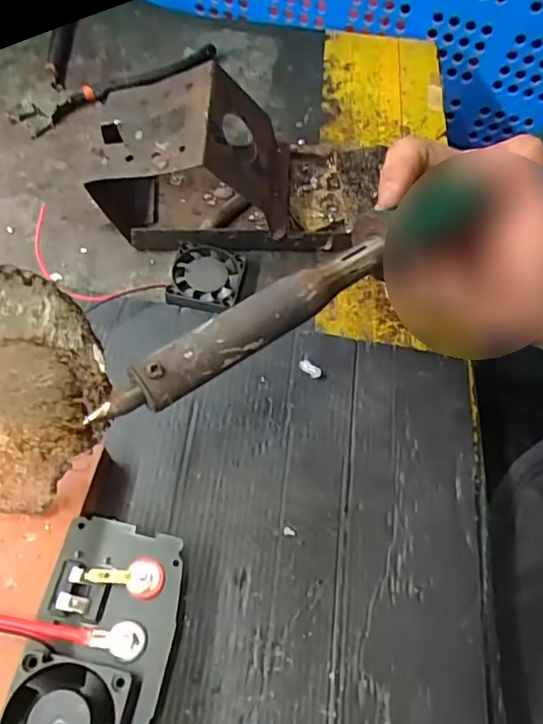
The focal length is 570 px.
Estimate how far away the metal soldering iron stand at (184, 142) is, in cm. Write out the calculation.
Endpoints: (83, 185), (289, 183)
Actual size ≈ 11.6 cm
Size in pixels = √((289 − 83)² + (185 − 183)²) = 206 px
Depth = focal length × actual size / size in pixels = 570 × 11.6 / 206 = 32.1 cm
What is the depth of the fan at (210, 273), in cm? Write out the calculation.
Endpoints: (171, 270), (241, 288)
Actual size ≈ 4.2 cm
Size in pixels = √((241 − 171)² + (288 − 270)²) = 72 px
Depth = focal length × actual size / size in pixels = 570 × 4.2 / 72 = 33.2 cm
